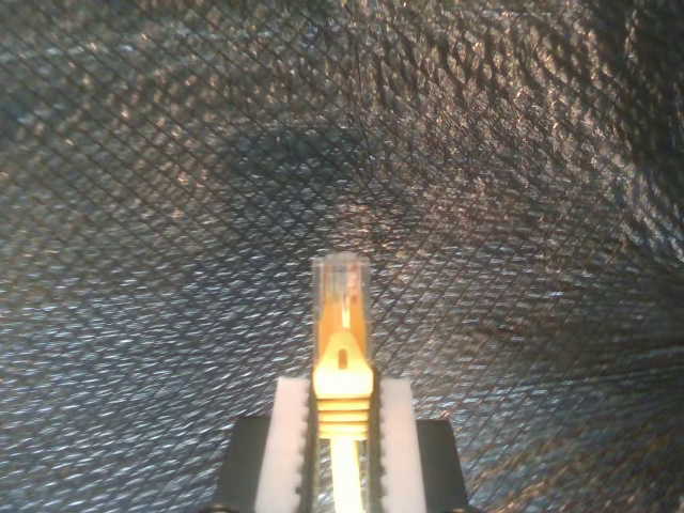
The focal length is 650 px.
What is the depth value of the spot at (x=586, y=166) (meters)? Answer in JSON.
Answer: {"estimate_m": 0.373}
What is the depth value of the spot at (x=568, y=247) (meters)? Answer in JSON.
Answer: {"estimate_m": 0.373}
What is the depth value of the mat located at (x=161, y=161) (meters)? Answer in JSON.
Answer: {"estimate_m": 0.361}
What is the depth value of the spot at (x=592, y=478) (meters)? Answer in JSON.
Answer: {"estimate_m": 0.367}
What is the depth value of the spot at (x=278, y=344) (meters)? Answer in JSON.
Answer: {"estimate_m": 0.363}
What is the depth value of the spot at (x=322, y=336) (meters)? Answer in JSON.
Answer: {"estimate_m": 0.127}
